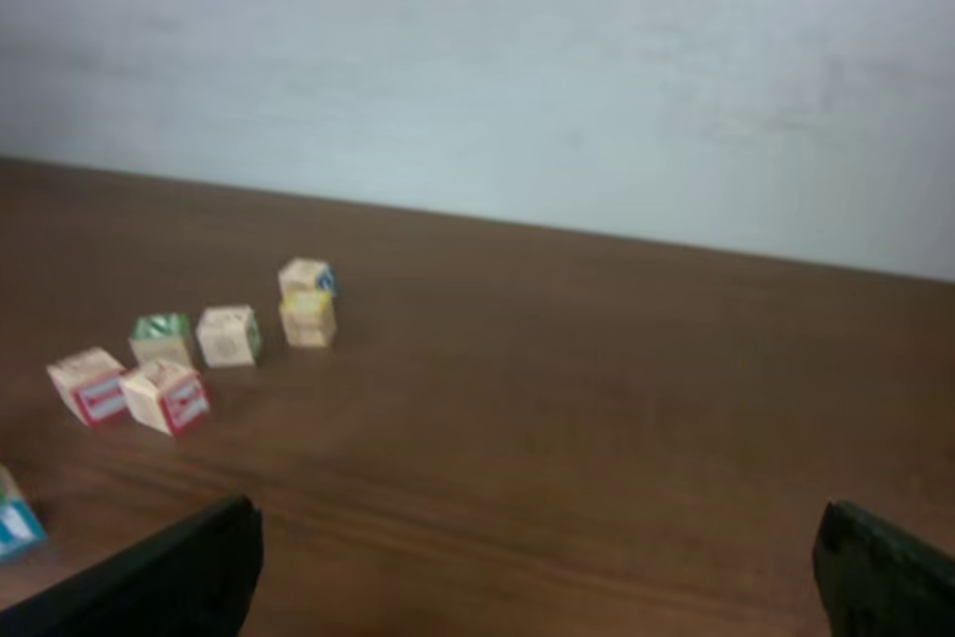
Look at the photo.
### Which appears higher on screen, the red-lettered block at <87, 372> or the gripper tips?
The red-lettered block at <87, 372>

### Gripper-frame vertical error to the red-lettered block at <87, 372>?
Down 10.1 cm

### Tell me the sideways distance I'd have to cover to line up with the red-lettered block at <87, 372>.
Left 27.1 cm

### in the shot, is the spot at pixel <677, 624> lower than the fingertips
Yes

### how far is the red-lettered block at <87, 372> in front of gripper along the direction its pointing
22.3 cm

